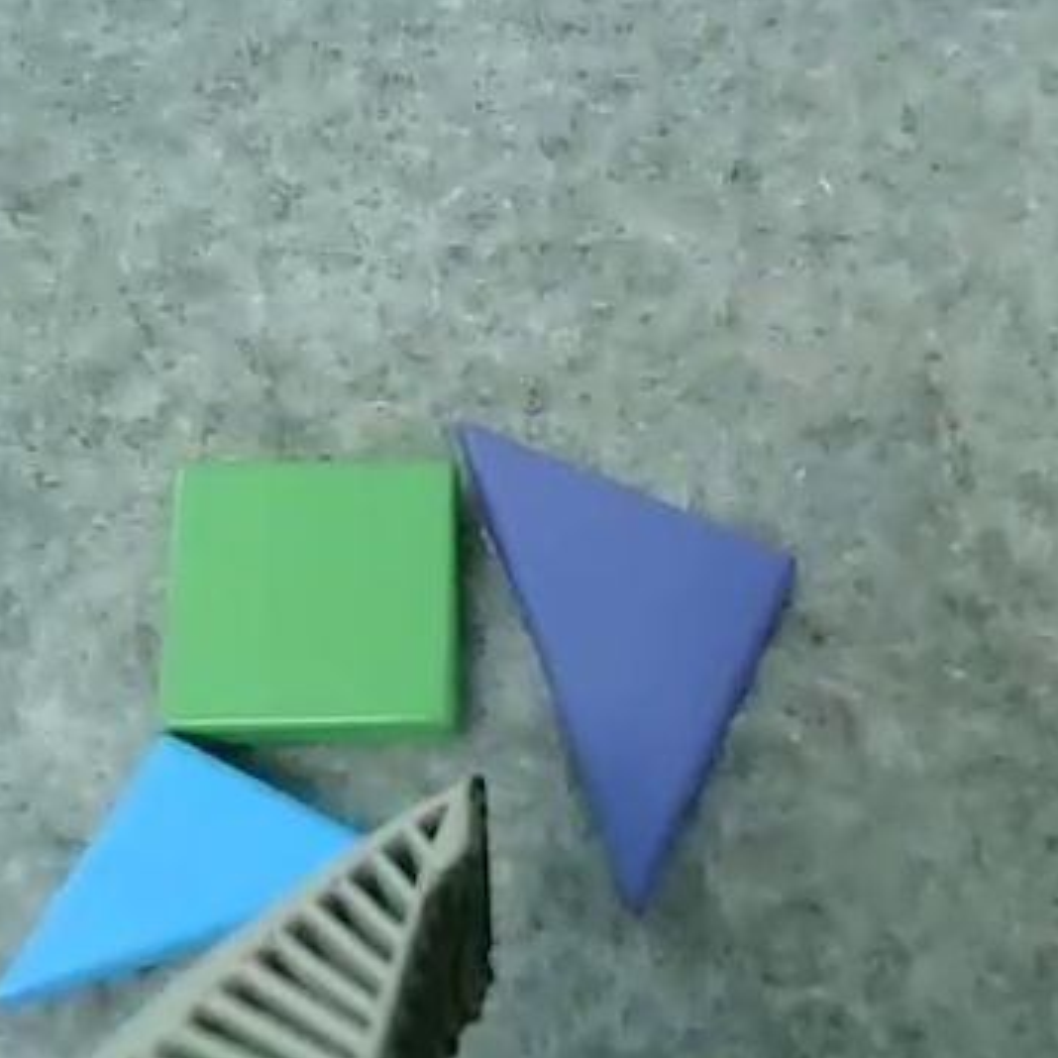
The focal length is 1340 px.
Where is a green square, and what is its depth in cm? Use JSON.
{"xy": [313, 595], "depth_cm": 16.1}
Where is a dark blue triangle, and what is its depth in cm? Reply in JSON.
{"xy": [640, 640], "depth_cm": 16.4}
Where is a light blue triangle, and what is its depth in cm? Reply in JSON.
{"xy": [176, 860], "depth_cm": 14.8}
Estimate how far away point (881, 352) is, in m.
0.196
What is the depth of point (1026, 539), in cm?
18.4
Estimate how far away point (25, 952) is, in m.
0.144
